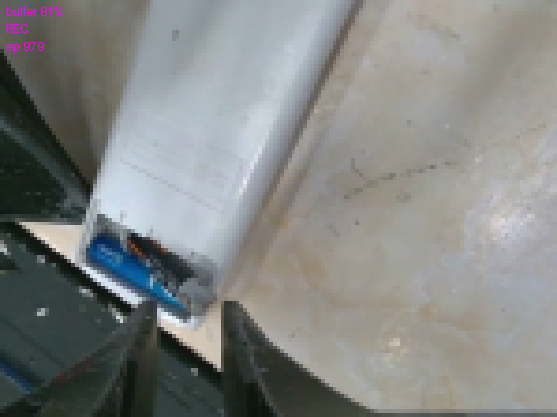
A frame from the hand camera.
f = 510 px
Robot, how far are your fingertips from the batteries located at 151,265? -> 30 mm.
